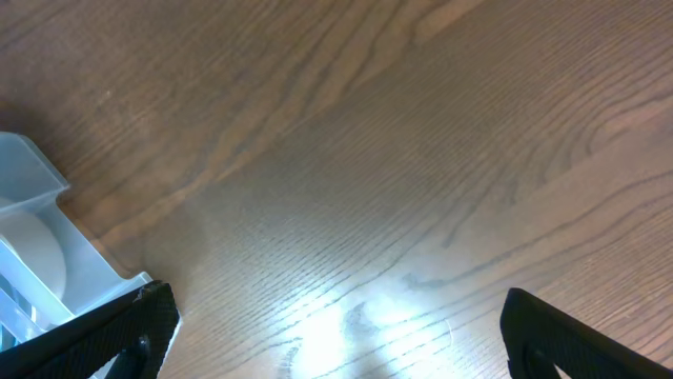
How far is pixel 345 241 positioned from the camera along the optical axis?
1.094 ft

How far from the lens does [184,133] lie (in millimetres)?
310

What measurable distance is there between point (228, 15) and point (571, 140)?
337 mm

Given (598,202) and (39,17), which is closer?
(39,17)

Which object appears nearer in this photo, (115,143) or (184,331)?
(115,143)

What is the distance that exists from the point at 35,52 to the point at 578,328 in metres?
0.410

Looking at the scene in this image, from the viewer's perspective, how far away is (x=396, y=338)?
13.94 inches

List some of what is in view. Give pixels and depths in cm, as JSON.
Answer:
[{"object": "container", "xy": [42, 247], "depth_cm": 29.3}]

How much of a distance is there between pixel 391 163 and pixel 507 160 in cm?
11.2

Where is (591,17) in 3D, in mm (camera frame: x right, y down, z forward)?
(233, -154, 305)

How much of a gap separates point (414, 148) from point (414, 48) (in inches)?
3.51

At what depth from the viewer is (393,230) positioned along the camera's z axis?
0.333m

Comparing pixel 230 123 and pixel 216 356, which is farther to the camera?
pixel 216 356

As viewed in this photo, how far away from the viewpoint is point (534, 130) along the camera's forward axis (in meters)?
0.321

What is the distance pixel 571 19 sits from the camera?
1.000ft

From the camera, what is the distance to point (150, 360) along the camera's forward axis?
8.5 centimetres

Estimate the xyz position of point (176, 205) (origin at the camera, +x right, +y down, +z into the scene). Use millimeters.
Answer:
(-149, 17, 321)

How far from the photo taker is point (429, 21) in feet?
0.987
